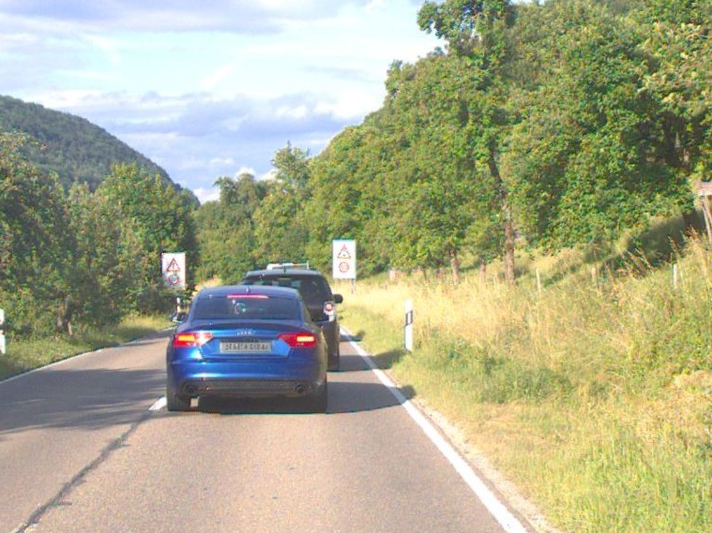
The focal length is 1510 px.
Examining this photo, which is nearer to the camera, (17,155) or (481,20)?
(17,155)

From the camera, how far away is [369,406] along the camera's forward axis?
18187mm

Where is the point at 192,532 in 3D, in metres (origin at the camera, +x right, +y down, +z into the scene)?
(-0.98, 1.52, 9.04)

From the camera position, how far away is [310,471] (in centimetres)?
1179

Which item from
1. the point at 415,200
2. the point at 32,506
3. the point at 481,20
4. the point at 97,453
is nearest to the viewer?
the point at 32,506

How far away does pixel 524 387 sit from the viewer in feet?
58.8

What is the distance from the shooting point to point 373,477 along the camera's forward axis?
11535mm

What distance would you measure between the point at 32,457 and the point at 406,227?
4787 centimetres

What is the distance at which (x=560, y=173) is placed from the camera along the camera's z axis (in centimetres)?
3827

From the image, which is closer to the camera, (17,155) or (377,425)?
(377,425)

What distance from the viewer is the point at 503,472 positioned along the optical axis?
12.1 m

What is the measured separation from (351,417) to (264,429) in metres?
1.49

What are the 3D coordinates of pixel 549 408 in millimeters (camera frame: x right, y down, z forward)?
(2131, 1494, 16663)

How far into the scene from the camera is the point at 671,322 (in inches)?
755

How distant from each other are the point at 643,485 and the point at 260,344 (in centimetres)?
718

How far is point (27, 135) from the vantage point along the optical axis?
39311 millimetres

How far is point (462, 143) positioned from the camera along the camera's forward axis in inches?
1645

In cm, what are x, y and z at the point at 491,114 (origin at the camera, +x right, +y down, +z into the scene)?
(371, -398, 4167)

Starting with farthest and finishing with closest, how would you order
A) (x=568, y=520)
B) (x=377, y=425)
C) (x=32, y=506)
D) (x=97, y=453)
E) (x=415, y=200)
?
1. (x=415, y=200)
2. (x=377, y=425)
3. (x=97, y=453)
4. (x=32, y=506)
5. (x=568, y=520)

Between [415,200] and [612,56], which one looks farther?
[415,200]

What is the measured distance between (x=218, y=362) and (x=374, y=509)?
21.3ft

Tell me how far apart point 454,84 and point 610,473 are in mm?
31566

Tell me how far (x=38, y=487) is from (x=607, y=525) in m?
4.33
